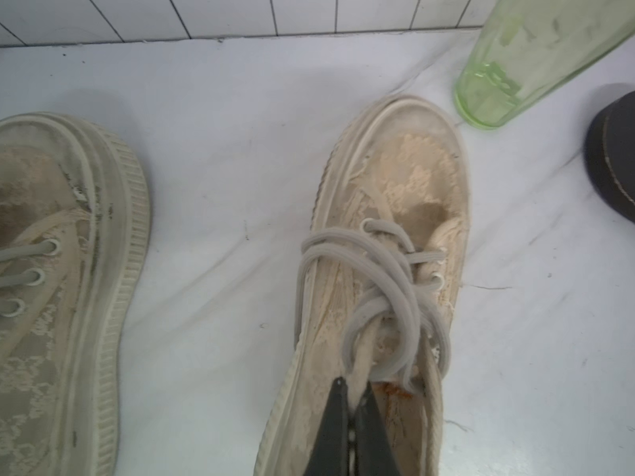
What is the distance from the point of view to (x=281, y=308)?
208 mm

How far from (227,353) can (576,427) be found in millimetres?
282

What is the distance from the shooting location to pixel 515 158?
227 mm

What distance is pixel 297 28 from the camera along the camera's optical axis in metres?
0.245

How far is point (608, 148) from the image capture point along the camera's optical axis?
20.9 cm

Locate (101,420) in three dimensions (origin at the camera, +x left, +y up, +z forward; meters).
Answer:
(0.136, -0.109, 0.185)

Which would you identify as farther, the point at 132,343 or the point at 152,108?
the point at 152,108

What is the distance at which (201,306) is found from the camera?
0.208m

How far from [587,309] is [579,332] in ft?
0.067

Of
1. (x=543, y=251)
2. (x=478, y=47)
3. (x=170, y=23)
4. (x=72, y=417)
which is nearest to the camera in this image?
(x=72, y=417)

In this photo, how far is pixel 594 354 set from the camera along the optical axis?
20.2cm

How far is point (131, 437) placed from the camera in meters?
0.196

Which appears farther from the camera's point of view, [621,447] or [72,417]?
[621,447]

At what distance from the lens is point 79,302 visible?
16.9cm

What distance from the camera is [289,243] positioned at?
8.46 inches

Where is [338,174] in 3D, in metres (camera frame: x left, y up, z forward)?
(-0.011, 0.028, 0.127)

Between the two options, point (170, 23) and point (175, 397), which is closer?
point (175, 397)

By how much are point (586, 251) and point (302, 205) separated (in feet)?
0.835

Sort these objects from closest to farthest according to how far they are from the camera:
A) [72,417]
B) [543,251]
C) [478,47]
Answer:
[72,417], [478,47], [543,251]

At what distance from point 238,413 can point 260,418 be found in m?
0.016

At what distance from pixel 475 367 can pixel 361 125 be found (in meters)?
0.195

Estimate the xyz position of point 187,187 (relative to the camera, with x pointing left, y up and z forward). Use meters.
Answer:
(0.100, 0.037, 0.221)

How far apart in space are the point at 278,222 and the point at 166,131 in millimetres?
113
